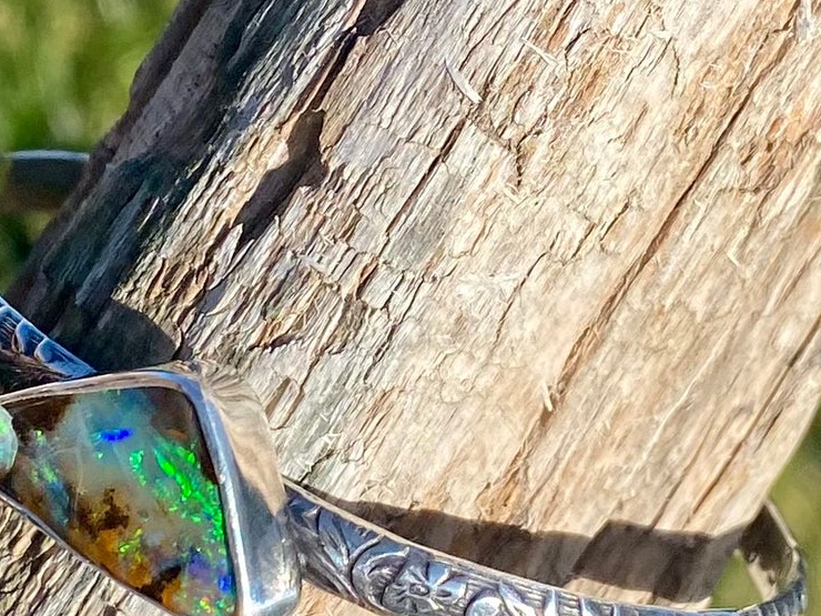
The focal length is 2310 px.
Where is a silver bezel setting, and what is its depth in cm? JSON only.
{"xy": [232, 480], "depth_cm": 14.6}
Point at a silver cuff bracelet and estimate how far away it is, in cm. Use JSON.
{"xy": [236, 507], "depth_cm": 14.7}
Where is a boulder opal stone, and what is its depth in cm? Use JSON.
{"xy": [112, 487], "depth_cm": 15.2}
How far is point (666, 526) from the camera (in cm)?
16.9
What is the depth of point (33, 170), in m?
0.200
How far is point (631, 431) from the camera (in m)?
0.162
